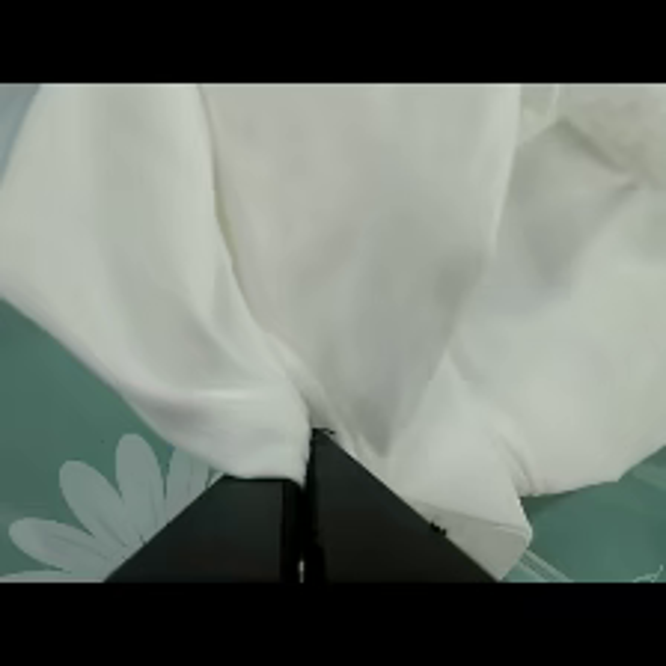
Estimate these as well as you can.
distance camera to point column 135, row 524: 0.230 m
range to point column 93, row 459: 0.218 m
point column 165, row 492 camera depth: 0.232 m
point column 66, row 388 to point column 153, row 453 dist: 0.035 m
